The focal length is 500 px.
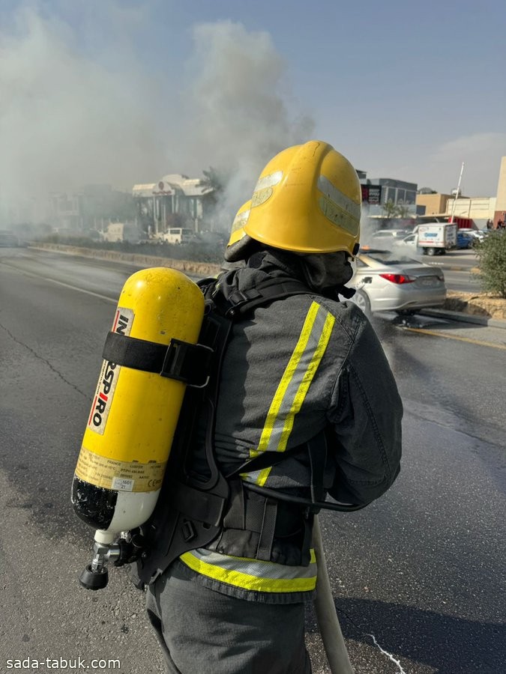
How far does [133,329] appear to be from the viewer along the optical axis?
1103mm

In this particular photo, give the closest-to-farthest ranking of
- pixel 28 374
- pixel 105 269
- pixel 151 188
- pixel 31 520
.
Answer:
pixel 31 520
pixel 28 374
pixel 105 269
pixel 151 188

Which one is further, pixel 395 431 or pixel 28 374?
pixel 28 374

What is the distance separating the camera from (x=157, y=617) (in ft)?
4.13

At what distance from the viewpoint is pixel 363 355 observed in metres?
1.07

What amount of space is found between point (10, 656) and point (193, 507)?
1298mm

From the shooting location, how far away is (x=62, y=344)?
662cm

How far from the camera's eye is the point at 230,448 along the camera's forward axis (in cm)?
113

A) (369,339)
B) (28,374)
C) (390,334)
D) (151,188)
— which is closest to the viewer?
(369,339)

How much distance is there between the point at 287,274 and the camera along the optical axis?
1.20 meters

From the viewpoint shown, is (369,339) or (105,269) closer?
(369,339)

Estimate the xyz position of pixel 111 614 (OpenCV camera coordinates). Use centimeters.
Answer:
(-58, 114, 205)

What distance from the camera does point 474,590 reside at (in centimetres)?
221

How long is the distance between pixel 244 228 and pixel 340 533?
1930 mm

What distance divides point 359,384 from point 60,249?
31.1 meters

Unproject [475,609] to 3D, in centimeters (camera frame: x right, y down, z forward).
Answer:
(93, 114, 210)

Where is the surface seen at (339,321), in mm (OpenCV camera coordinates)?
(185, -33, 1064)

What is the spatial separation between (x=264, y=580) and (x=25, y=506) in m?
2.24

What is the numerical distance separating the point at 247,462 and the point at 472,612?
161 cm

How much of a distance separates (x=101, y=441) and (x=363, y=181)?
3144 centimetres

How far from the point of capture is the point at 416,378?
532 cm

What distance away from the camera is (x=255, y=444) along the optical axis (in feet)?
3.60

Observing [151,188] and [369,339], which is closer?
[369,339]
